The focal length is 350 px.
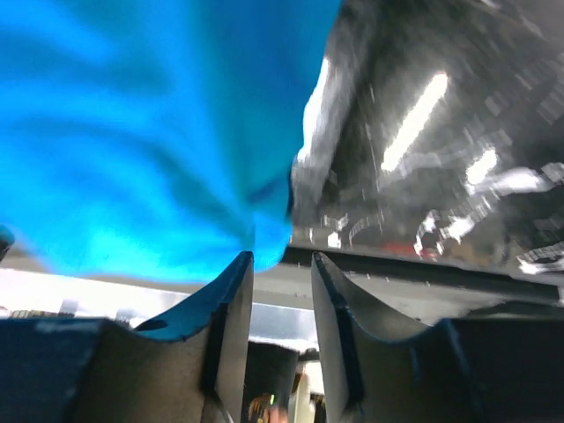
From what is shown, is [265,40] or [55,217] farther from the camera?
[55,217]

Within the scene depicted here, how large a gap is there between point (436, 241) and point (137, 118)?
0.443 feet

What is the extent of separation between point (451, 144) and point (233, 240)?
0.272 feet

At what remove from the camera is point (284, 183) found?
0.119 m

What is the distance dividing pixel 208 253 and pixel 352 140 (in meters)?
0.074

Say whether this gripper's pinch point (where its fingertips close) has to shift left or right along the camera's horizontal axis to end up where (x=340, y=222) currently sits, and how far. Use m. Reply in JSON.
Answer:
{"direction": "right", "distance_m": 0.026}

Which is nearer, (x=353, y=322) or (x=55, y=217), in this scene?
(x=353, y=322)

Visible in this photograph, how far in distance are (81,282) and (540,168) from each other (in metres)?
0.371

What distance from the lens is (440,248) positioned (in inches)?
6.53

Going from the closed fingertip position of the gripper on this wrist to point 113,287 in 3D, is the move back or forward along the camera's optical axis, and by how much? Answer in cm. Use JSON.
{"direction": "forward", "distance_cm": 19.1}

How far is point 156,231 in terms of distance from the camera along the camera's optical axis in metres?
0.121

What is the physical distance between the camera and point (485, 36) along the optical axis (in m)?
0.066

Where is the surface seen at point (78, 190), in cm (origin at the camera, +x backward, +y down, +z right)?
(-9.8, -0.7, -5.9)

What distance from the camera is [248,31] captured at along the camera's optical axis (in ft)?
0.203

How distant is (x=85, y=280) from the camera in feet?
1.067

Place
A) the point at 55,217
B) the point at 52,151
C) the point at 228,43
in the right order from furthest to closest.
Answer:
1. the point at 55,217
2. the point at 52,151
3. the point at 228,43

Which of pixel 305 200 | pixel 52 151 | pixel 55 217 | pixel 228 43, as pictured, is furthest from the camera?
pixel 305 200

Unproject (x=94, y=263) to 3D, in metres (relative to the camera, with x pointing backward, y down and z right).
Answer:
(-0.132, 0.018, -0.074)

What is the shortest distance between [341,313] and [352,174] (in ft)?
0.163

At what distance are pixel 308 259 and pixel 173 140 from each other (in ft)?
0.454

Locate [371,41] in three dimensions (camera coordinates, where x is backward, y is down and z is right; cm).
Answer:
(-7.0, -3.6, 1.8)

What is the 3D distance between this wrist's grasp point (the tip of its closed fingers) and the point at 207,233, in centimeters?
3.7

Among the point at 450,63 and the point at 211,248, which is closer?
the point at 450,63

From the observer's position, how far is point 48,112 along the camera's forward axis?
0.247 feet

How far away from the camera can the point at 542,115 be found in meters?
0.083

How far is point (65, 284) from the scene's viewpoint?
0.354m

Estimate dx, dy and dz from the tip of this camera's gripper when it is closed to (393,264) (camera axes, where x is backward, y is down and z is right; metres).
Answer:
(-0.064, 0.011, 0.069)
